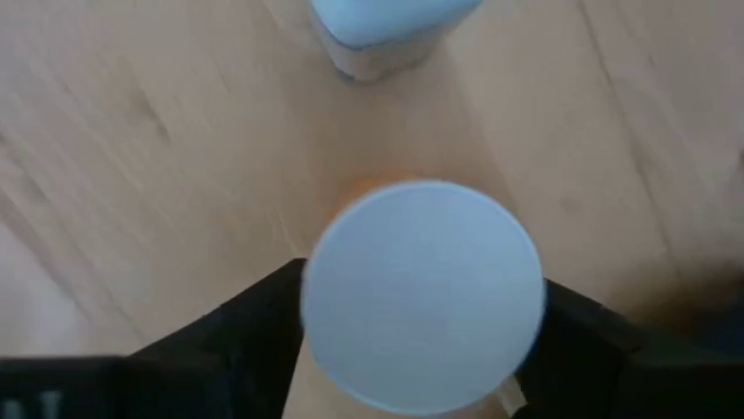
How far do the arm's fingertips sit from the orange bottle at (424, 296)?
A. 6.1 centimetres
B. 3.7 centimetres
B. 3.7 centimetres
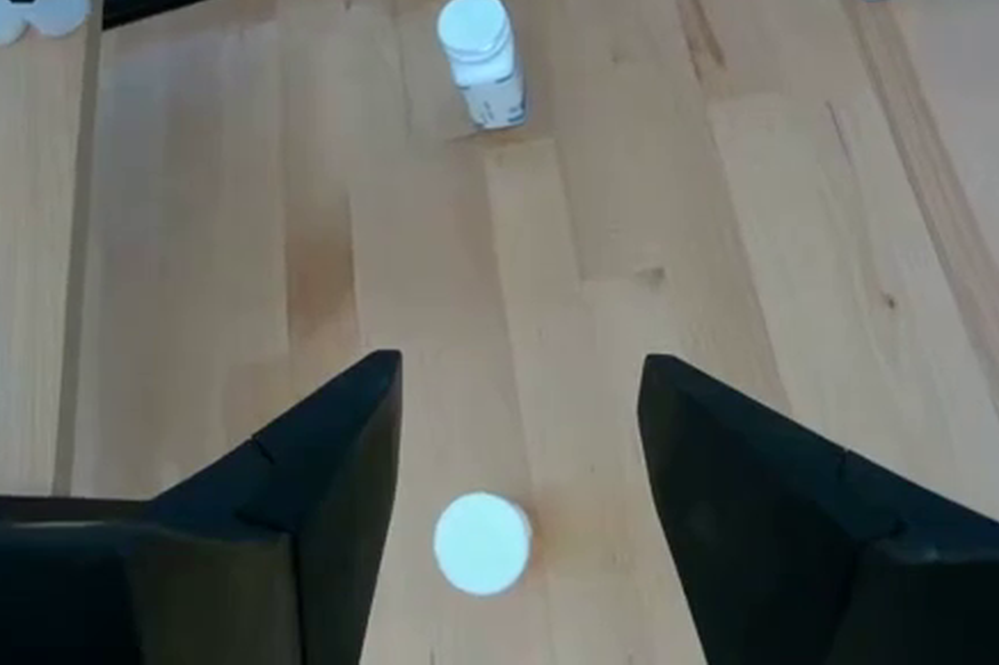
How far do the arm's fingertips sit from the white cap?
A. 40.2 centimetres
B. 25.9 centimetres
C. 62.5 centimetres
B. 25.9 centimetres
